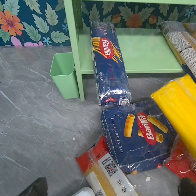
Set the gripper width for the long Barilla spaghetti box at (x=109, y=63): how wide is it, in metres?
0.07 metres
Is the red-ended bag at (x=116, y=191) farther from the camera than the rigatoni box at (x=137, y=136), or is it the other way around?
the rigatoni box
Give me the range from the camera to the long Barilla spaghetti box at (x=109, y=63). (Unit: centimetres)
29 centimetres
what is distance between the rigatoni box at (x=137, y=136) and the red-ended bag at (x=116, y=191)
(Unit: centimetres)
12 centimetres
